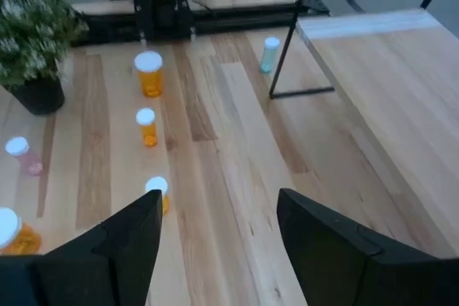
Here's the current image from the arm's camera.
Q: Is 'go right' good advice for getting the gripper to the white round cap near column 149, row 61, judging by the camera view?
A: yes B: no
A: B: no
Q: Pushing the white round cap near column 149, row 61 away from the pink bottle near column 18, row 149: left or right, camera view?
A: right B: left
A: A: right
